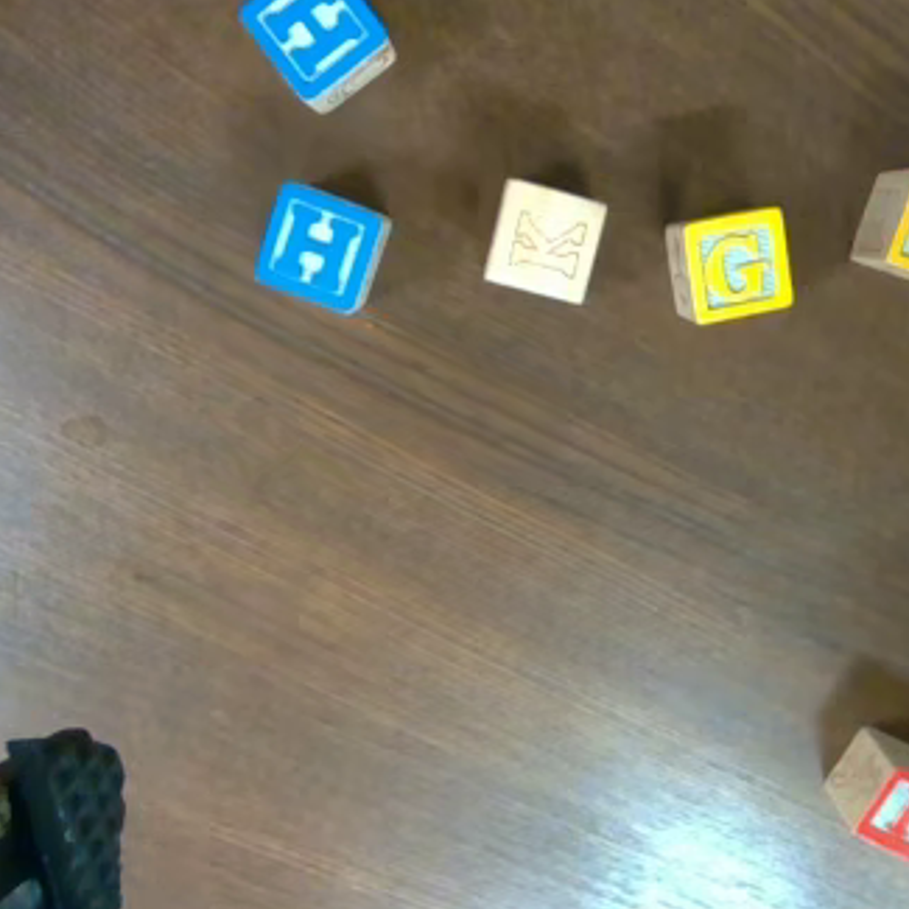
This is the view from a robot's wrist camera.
**Question:** Where do I need to move, side to side and up and down, to be pointing at the block near (317, 29)?
**Answer:** 0.070 metres left, 0.068 metres up

**Question:** how should the end effector move to reach the blue-framed cube near (328, 233), relative to itself
**Answer:** 0.069 metres left, 0.014 metres up, 0.192 metres forward

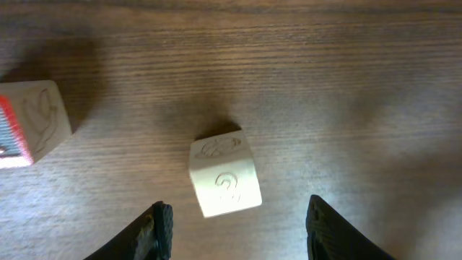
**Question:** Where do I need to move, side to side and up and down, to be pointing at the block near (221, 166)?
**Answer:** 0.003 metres left, 0.011 metres up

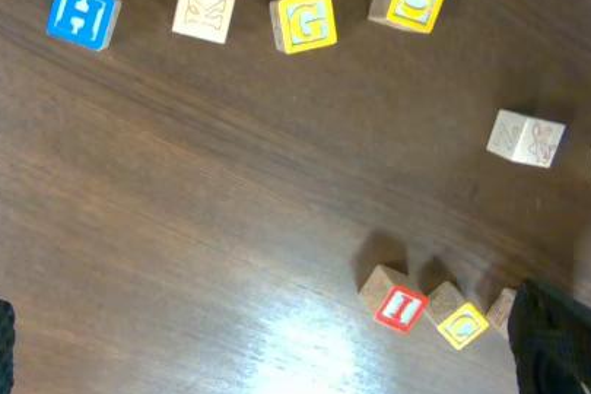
**Question:** Where do I need to move, side to side and up and down, to be pointing at the block near (86, 9)?
**Answer:** 0.086 metres left, 0.028 metres up

